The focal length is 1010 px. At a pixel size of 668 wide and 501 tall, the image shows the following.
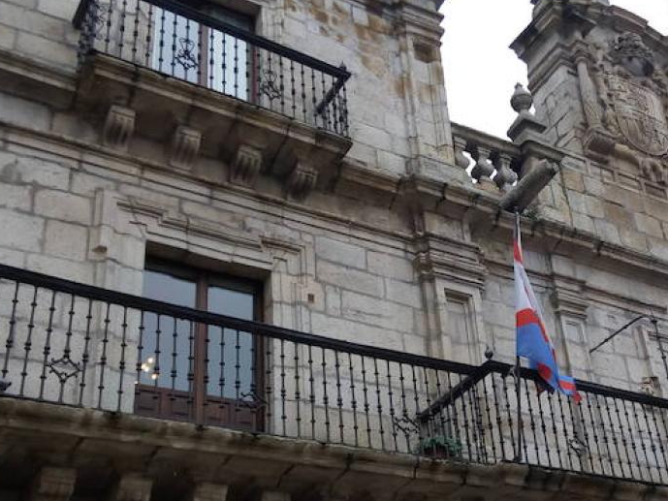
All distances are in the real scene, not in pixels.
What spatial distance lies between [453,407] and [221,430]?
237 cm

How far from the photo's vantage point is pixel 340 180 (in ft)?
32.5

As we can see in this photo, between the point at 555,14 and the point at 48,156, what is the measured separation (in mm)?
8121

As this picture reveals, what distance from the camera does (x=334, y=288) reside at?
926 centimetres

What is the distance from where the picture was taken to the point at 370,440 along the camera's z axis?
8.13m

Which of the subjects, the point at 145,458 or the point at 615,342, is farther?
the point at 615,342

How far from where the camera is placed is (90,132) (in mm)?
8949

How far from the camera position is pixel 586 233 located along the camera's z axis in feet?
36.8

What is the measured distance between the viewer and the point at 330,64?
10.8 metres

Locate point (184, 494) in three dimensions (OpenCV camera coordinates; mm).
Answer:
(-1031, 1699, 7108)

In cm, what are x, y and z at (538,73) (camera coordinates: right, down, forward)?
(291, -253, 1419)

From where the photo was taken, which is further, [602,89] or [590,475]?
[602,89]

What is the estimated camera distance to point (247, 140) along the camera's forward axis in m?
9.30

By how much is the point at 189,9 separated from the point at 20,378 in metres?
3.92

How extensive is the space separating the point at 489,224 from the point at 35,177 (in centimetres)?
465

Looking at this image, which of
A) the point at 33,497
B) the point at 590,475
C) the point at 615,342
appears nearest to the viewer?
the point at 33,497

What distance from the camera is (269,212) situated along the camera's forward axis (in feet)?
30.9

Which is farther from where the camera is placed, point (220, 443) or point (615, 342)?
point (615, 342)

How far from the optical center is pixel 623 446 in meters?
9.66

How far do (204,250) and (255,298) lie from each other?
2.14ft

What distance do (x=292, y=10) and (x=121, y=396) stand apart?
5337 millimetres

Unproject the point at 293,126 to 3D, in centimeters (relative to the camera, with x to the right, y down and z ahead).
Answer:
(-37, -114, 938)

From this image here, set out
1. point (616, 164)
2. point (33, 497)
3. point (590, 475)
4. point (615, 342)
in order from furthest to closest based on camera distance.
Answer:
point (616, 164)
point (615, 342)
point (590, 475)
point (33, 497)
